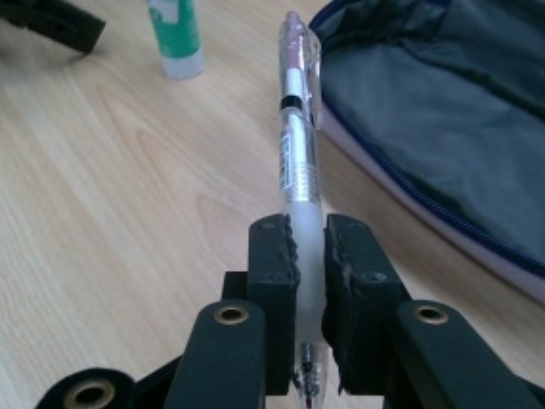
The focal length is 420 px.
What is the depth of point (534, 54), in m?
0.217
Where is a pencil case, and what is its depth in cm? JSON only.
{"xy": [486, 92], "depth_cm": 23.0}
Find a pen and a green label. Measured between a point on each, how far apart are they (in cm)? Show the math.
Pen: pixel (299, 142), depth ≈ 12.8 cm
Green label: pixel (171, 23), depth ≈ 22.4 cm
Difference across the image ≈ 10.5 cm
Depth difference = 22.4 − 12.8 = 9.6 cm
Straight-line distance = √(difference across the image² + depth difference²) = √(10.5² + 9.6²) = 14.2 cm
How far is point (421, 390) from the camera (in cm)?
6.1
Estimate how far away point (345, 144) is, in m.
0.194
